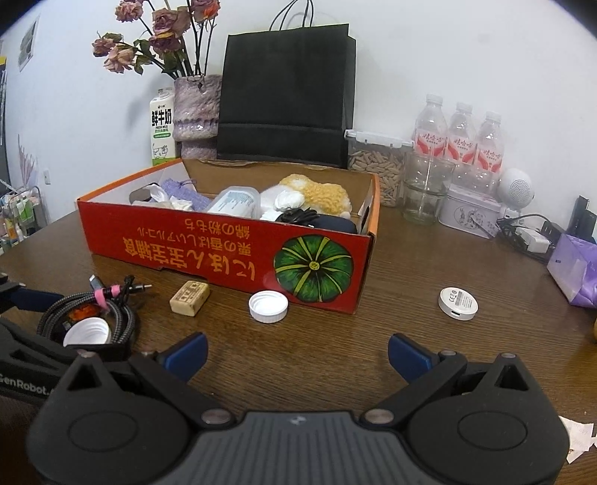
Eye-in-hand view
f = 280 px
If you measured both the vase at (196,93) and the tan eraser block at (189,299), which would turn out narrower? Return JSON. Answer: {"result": "tan eraser block"}
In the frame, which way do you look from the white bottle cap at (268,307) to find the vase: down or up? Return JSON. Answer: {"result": "up"}
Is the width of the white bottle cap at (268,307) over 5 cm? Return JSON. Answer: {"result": false}
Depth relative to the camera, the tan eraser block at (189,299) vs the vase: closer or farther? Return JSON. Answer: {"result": "closer"}
